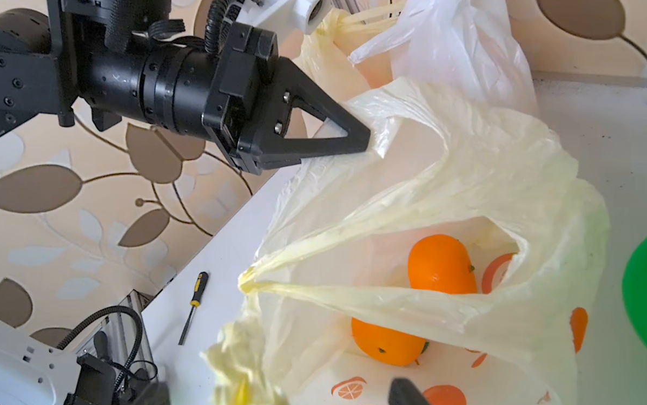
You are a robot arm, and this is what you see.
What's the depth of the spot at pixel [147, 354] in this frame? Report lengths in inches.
24.1 in
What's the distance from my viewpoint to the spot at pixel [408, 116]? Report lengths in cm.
26.0 cm
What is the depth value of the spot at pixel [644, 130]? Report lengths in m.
0.451 m
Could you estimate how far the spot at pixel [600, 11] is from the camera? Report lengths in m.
0.500 m
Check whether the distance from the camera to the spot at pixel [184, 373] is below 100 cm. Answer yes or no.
yes
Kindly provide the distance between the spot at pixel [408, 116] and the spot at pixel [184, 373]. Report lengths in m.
0.504 m
